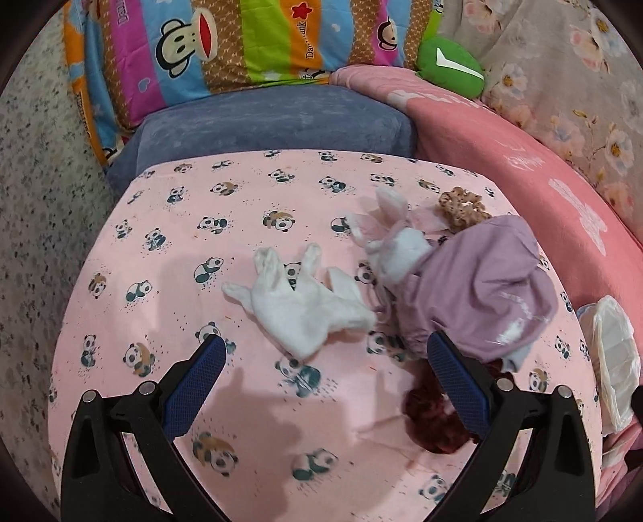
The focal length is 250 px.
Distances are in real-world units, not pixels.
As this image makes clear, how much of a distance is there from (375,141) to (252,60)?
466 millimetres

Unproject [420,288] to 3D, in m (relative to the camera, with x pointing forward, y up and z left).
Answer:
(0.155, -0.017, -0.062)

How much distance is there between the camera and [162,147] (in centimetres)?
36.5

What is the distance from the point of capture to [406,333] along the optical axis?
0.502 feet

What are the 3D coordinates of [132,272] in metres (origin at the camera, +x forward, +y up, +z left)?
(0.201, -0.010, 0.204)

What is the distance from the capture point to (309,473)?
0.122 m

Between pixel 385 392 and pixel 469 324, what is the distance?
7.9 cm

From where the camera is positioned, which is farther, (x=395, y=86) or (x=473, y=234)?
(x=395, y=86)

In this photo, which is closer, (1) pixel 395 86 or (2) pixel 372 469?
(2) pixel 372 469

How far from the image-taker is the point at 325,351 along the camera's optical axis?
0.179m

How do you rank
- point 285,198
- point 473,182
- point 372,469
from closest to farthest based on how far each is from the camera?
point 372,469 → point 285,198 → point 473,182

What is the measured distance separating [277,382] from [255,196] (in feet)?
0.697

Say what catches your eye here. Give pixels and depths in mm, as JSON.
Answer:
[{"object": "crumpled purple garment", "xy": [478, 289], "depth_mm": 164}, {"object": "panda-print table cover", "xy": [169, 257], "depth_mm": 217}]

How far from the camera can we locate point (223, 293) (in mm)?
200

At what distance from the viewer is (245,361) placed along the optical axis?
0.549ft

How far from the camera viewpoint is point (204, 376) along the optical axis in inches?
3.43

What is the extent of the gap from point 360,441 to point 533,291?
177mm

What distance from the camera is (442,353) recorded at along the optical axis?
9.3cm
